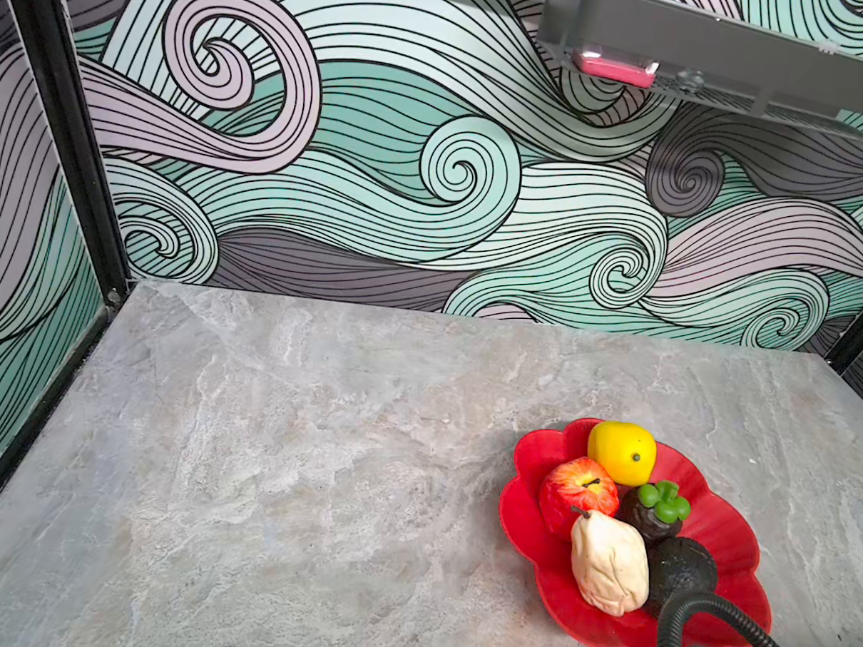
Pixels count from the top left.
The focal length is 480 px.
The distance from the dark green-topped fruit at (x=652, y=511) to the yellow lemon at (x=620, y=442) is 7 centimeters.
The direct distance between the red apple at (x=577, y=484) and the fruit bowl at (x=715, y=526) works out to 16 centimeters.
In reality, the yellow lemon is 6 centimeters wide.
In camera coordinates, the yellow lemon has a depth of 47 centimeters.
